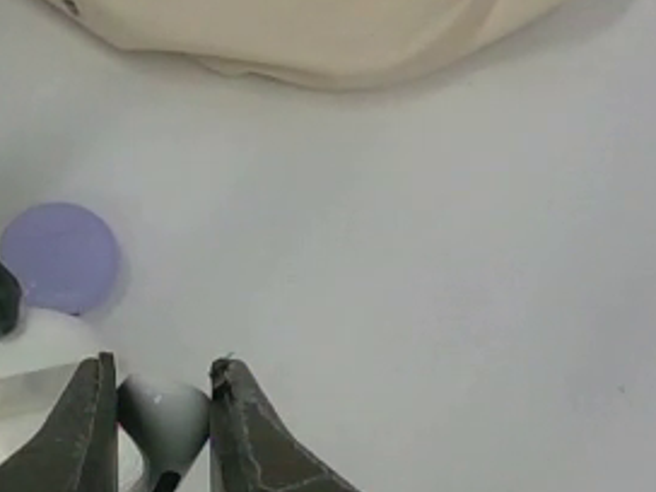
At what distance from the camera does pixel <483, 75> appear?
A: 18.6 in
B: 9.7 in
A
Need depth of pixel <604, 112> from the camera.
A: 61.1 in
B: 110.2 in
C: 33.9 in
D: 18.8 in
D
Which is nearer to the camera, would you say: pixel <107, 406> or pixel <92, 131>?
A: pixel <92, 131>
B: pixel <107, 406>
B
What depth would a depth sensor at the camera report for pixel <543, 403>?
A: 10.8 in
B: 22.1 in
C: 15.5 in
C
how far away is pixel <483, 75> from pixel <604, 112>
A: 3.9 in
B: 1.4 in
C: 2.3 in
C
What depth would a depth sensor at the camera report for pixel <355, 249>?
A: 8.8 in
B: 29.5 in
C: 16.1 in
C
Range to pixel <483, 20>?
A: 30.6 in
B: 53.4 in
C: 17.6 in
C
